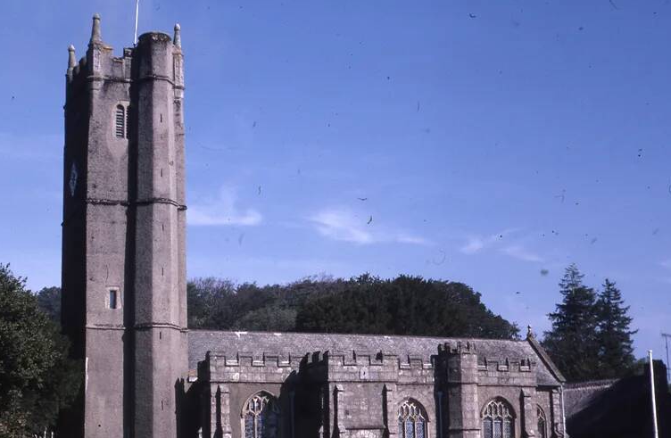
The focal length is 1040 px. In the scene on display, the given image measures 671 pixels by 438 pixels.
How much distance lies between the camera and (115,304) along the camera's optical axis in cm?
4156

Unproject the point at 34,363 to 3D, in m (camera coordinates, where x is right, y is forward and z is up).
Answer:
(-10.63, 36.45, -5.10)

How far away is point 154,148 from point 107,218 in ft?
11.3

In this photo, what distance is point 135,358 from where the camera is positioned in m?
40.9

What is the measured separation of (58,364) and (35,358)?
7.03 ft

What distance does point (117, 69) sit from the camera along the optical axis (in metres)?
43.9

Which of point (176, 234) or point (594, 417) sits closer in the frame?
point (176, 234)

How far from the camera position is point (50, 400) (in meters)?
38.2

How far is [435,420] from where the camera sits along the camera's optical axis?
42.4 metres

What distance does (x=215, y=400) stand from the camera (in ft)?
132

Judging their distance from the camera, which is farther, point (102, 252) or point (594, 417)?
point (594, 417)

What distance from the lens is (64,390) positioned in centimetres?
3849

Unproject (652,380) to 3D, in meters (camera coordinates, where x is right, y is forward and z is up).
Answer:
(13.00, 42.55, -6.62)

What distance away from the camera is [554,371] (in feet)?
165

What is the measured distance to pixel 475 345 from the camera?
5106cm

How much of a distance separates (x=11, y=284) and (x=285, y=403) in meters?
11.8

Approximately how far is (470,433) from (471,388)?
183 centimetres

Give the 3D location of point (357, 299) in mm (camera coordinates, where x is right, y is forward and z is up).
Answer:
(1449, 68705, -5330)

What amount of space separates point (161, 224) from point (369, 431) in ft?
38.8

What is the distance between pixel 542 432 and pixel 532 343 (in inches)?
289

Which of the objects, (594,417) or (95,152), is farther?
(594,417)
